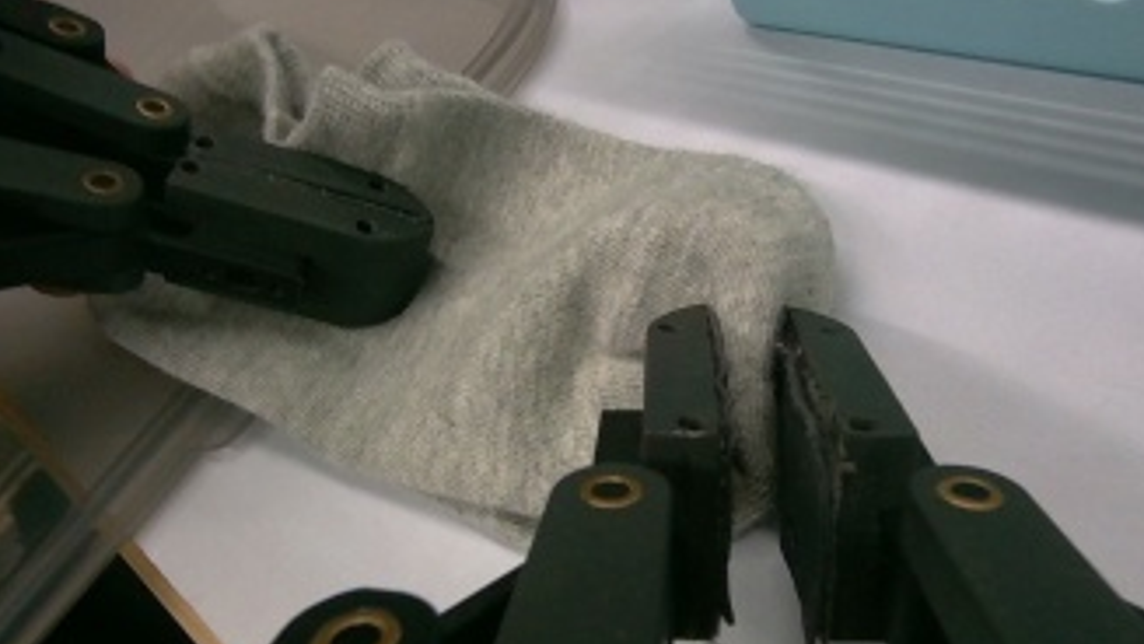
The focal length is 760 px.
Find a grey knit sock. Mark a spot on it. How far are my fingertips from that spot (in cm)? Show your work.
Where the fingertips would meet: pixel (736, 366), depth ≈ 11.2 cm
Grey knit sock: pixel (603, 229), depth ≈ 10.5 cm
Ahead = object depth − fingertip depth = 10.5 − 11.2 = -0.7 cm
Right of the fingertips ≈ -1.9 cm
Down from the fingertips ≈ -1.9 cm
Distance = √(ahead² + right² + down²) = √((-0.7)² + (-1.9)² + (-1.9)²) = 2.8 cm
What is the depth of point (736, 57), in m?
0.162
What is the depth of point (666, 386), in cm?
7.8
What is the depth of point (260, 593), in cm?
12.6
